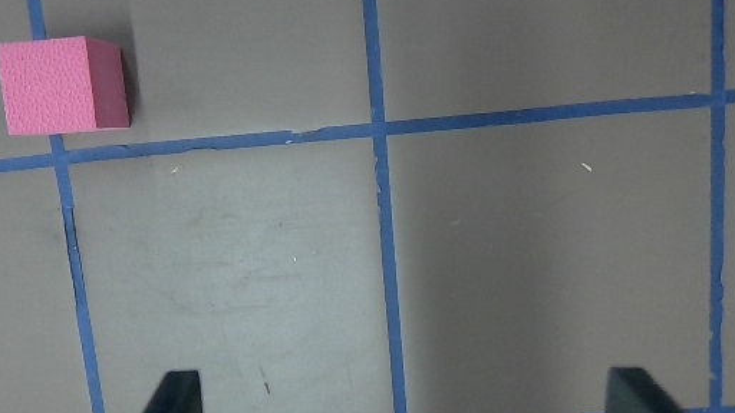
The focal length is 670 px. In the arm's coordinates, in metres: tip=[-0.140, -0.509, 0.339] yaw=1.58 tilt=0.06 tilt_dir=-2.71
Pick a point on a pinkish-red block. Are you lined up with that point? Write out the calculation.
Pinkish-red block: at (63, 86)
Spot straight below the gripper: (393, 201)
Gap right in the image ≈ -0.214 m
Gap up in the image ≈ 0.085 m
Image right, in the arm's axes = (cos(yaw), sin(yaw)) = (cos(1.58), sin(1.58)) = (-0.009, 1.000)
Image up, in the arm's axes = (-sin(yaw), cos(yaw)) = (-1.000, -0.009)
Move = gap right * image right + gap up * image up = -0.214 * (-0.009, 1.000) + 0.085 * (-1.000, -0.009) = (-0.083, -0.215) m
Goal = tip + move = (-0.140, -0.509) + (-0.083, -0.215) = (-0.223, -0.724) m
Distance to move = sqrt((-0.083)^2 + (-0.215)^2) = 0.230 m
Lined up (within 0.02 m)? 0.230 >= 0.02, so no
